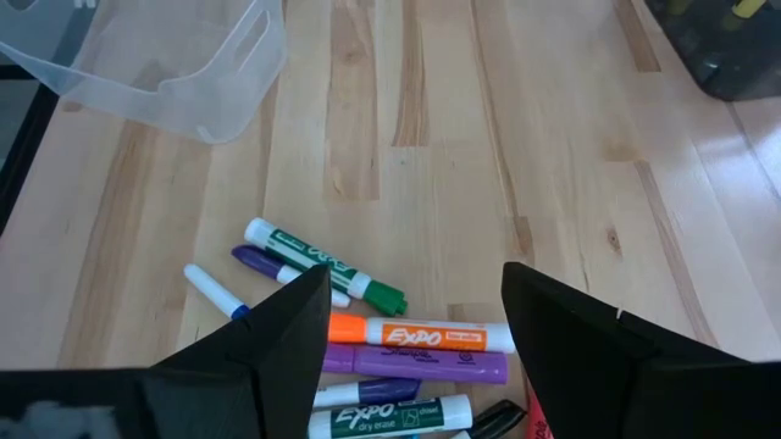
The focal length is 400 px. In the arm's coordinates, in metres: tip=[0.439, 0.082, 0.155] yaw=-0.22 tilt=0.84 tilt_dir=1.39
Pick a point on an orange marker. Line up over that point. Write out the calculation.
Orange marker: pixel (420, 334)
Spot straight below the gripper: (415, 358)
Gap right in the image ≈ 0.003 m
Gap up in the image ≈ 0.013 m
Image right, in the arm's axes = (cos(yaw), sin(yaw)) = (cos(-0.22), sin(-0.22)) = (0.976, -0.218)
Image up, in the arm's axes = (-sin(yaw), cos(yaw)) = (0.218, 0.976)
Move = gap right × image right + gap up × image up = 0.003 × (0.976, -0.218) + 0.013 × (0.218, 0.976) = (0.006, 0.012) m
New position = tip + move = (0.439, 0.082) + (0.006, 0.012) = (0.445, 0.094) m
Distance to move = √(0.006² + 0.012²) = 0.013 m
Lined up before moving (within 0.02 m)? 0.013 < 0.02, so yes
